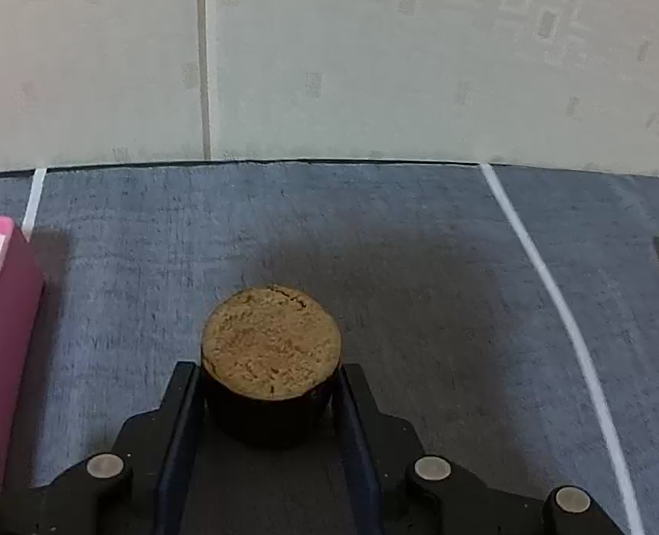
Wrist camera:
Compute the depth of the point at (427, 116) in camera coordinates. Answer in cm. 19.2 cm.
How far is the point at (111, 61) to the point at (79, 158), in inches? 1.9 in.
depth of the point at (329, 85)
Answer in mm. 173 mm.
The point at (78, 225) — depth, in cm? 15.9 cm.
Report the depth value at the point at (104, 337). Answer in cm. 13.3 cm.
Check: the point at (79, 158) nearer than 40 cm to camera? Yes.
